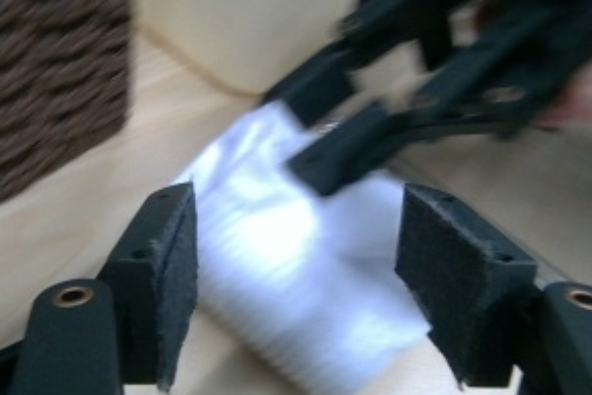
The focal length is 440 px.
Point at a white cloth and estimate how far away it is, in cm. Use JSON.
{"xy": [304, 288], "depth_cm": 13.0}
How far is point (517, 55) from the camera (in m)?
0.12
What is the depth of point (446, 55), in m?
0.18
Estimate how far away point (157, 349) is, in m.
0.07
